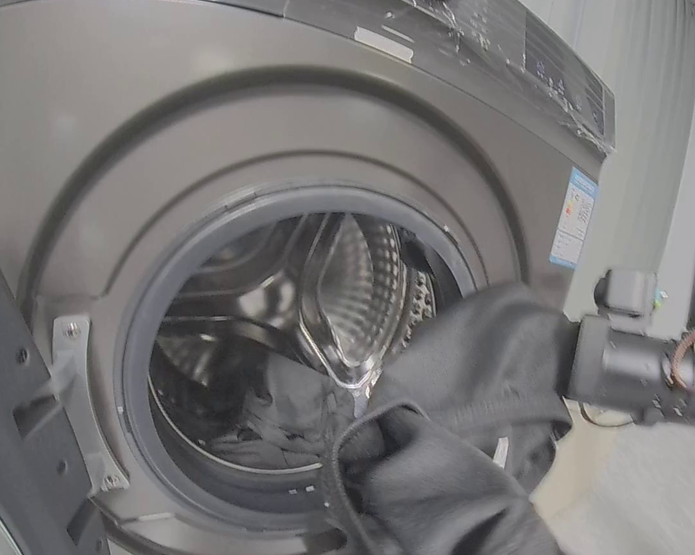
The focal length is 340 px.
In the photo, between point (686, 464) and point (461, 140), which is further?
point (686, 464)

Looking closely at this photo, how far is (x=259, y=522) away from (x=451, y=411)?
0.788 ft

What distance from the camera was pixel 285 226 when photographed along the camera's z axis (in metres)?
0.514

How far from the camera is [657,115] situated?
1.277 meters

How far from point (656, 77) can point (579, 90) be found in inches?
73.29

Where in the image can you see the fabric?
(448, 532)

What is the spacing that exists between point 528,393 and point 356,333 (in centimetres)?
47.1

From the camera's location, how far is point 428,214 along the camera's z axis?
267mm

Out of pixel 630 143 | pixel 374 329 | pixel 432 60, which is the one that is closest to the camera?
pixel 432 60

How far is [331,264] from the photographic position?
22.40 inches

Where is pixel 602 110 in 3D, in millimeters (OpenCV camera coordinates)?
(275, -216, 308)

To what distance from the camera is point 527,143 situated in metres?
0.279

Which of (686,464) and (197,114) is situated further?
(686,464)

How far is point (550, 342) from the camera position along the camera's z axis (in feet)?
0.553

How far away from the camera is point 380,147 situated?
0.245 meters

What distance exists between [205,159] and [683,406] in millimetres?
319

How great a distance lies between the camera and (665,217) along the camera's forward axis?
1.545 metres

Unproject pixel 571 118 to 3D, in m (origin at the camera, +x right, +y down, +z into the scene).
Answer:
(0.210, -0.176, 0.283)
